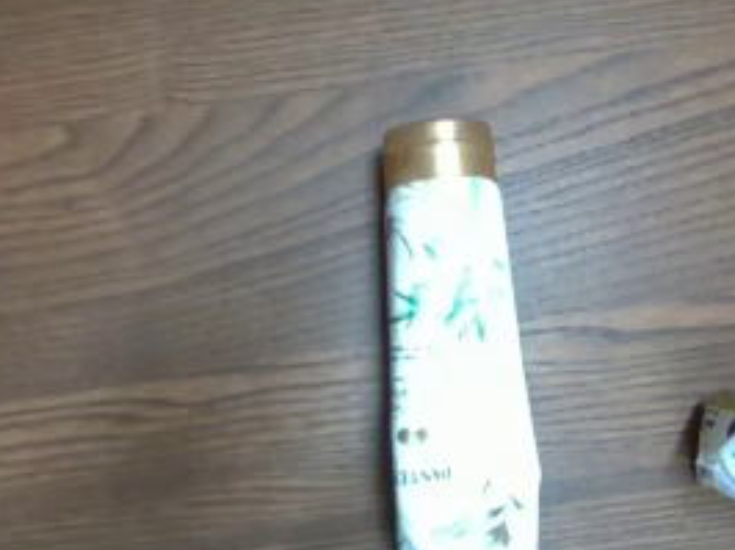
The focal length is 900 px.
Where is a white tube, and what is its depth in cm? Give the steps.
Position in the image: (460, 402)
Edge pixels: (393, 384), (523, 375)
Apparent size = sqrt((523 - 393)^2 + (384 - 375)^2) = 130 px
True size: about 5.3 cm
Depth = focal length * true size / apparent size = 900 * 5.3 / 130 = 36.7 cm
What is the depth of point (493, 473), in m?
0.352
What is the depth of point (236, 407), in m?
0.396
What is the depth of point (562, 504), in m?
0.394
